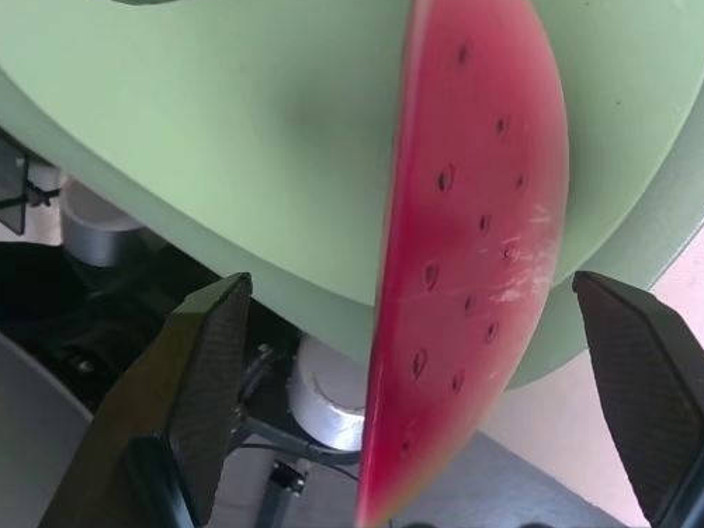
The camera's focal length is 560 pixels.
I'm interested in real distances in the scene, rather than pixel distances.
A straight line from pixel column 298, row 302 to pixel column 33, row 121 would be 16.0 cm long.
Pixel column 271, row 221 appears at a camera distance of 21.3 cm.
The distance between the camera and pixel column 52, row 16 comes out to 23.4 cm.
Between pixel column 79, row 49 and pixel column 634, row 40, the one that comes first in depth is pixel column 634, row 40.
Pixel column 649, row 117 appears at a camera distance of 14.0 cm.
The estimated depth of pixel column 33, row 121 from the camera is 26.3 cm.
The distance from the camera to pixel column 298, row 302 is 22.1 cm.
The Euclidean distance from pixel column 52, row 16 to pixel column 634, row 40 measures 22.6 cm.
